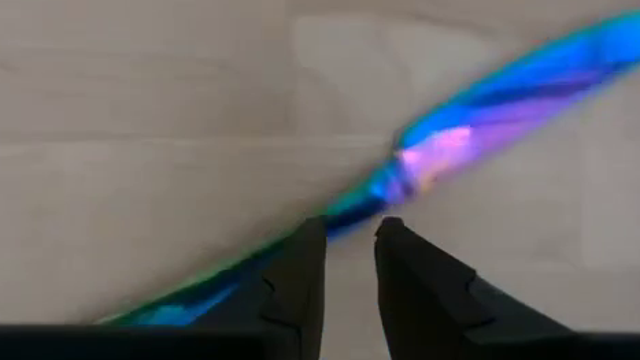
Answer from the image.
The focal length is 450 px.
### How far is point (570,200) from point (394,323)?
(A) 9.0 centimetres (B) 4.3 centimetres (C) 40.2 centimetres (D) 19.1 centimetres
A

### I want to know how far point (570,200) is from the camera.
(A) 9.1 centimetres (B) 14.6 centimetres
B

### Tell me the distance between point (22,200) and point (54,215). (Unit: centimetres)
0.9 centimetres

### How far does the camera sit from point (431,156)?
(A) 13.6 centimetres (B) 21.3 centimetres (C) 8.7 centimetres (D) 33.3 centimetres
A

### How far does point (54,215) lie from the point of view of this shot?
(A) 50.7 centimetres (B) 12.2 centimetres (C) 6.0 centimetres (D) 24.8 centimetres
B

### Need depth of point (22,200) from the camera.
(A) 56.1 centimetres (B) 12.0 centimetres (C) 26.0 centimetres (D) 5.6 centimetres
B

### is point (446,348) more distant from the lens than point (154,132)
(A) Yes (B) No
B

